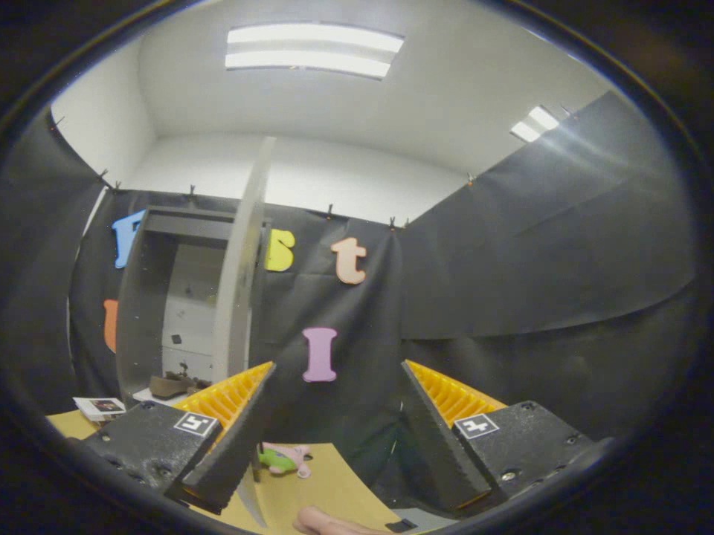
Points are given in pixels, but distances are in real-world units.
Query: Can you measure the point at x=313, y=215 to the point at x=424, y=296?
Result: 75 cm
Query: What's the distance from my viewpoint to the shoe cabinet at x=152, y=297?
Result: 56 cm
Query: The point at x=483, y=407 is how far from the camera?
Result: 8 cm
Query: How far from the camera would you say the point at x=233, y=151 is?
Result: 165 cm
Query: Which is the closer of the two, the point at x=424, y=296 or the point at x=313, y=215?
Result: The point at x=424, y=296
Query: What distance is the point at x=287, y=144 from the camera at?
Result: 181 cm
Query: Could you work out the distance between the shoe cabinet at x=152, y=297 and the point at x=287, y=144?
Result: 187 cm
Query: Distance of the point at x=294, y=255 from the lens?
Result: 114 cm
